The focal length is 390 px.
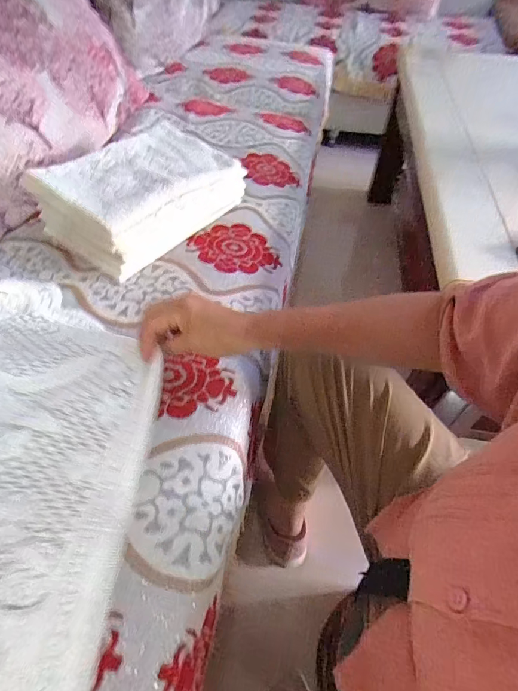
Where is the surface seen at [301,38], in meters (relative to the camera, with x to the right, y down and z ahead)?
(0.161, -1.168, 1.463)

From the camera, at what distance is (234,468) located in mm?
474

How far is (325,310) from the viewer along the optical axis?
0.44m

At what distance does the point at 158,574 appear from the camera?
375mm

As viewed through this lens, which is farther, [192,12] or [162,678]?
[192,12]

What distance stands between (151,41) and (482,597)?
1487 mm

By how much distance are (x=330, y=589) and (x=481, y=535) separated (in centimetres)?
62.7

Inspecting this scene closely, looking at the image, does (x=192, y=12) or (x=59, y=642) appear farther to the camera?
(x=192, y=12)

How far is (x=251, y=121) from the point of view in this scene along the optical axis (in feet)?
3.41

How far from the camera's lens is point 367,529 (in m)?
0.45

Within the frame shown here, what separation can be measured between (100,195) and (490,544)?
0.62 meters

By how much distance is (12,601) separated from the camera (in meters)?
0.29

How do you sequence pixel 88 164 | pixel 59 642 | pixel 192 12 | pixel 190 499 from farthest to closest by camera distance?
pixel 192 12, pixel 88 164, pixel 190 499, pixel 59 642

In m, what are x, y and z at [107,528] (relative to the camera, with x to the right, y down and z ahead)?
(-0.127, 0.153, 0.324)

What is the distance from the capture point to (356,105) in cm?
182.8

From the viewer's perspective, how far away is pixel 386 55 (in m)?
1.65

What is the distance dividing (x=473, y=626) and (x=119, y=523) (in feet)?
0.86

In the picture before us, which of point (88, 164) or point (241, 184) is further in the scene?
point (241, 184)

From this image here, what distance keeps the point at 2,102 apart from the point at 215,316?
59.8cm

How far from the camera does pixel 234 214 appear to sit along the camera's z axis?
2.541 feet

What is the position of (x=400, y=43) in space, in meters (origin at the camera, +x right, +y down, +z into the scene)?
(0.634, -1.356, 1.731)

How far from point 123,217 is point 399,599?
0.56 m

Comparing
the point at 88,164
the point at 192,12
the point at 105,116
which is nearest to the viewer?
the point at 88,164
